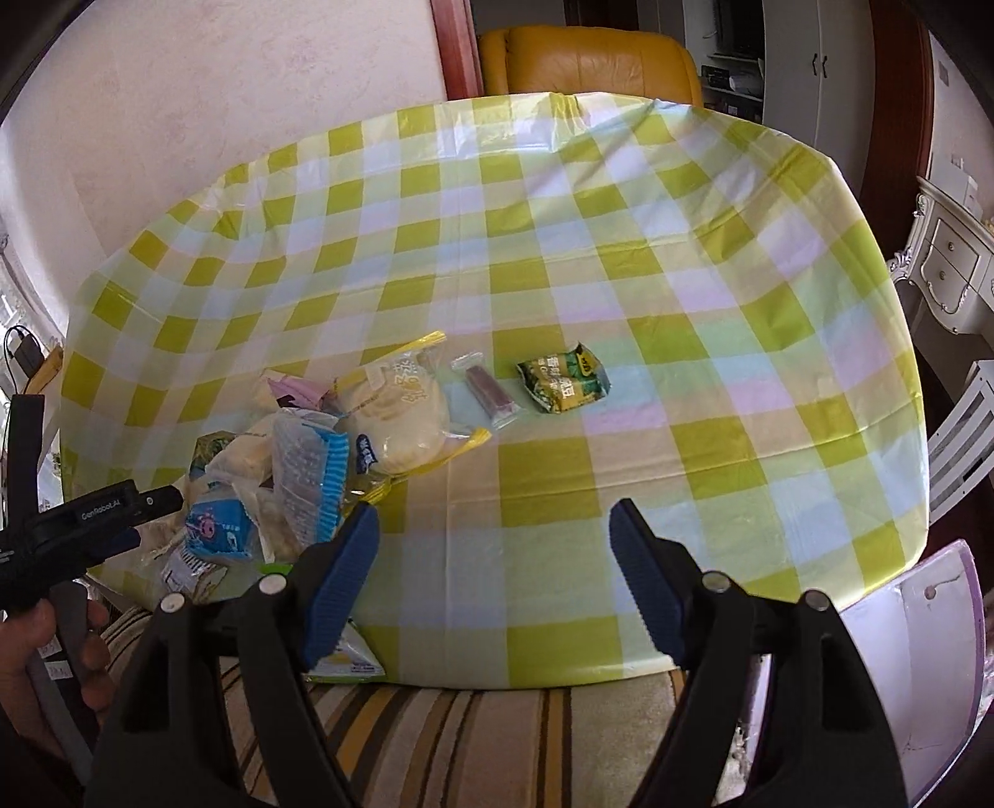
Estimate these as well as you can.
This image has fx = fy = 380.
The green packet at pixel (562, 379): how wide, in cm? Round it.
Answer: My estimate is 4 cm.
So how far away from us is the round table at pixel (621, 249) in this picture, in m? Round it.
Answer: That's 0.35 m.
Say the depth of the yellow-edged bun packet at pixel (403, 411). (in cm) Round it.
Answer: The depth is 22 cm.
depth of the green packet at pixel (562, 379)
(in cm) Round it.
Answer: 24 cm from the camera.
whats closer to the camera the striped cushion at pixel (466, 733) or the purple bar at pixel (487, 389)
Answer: The striped cushion is nearer.
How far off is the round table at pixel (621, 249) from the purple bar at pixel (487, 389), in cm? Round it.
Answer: About 22 cm.
